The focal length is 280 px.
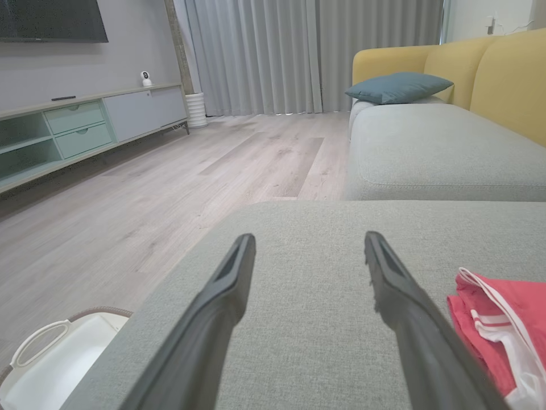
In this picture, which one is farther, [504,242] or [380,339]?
[504,242]

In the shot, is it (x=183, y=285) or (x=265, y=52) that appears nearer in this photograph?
(x=183, y=285)

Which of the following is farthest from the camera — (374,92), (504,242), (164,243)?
(374,92)

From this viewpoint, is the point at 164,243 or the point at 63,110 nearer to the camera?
the point at 164,243

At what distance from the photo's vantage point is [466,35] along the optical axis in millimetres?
2179

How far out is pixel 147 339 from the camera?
11.20 inches

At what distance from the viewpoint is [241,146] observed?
241.2cm

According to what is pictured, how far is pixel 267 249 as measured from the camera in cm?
37.7

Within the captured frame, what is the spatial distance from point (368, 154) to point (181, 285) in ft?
2.045

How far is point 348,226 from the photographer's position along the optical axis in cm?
39.7

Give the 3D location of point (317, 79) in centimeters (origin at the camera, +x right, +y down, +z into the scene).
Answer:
(57.2, -159.5, 354.1)

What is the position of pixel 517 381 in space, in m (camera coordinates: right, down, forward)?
(0.150, 0.109, 0.144)

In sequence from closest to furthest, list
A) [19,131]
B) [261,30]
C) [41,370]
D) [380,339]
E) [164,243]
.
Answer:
[380,339], [41,370], [164,243], [19,131], [261,30]

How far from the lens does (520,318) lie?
0.584 ft

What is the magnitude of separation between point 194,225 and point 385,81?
1412 millimetres

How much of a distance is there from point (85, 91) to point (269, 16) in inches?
88.06

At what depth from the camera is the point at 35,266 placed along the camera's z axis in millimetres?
1135

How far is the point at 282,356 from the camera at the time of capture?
231mm

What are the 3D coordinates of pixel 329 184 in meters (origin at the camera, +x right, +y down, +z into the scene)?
(0.305, -0.113, 1.489)

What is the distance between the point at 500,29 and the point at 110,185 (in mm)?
2698

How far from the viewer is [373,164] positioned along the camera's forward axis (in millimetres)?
698

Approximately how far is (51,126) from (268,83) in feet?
8.516

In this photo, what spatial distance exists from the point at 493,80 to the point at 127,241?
171.9 cm
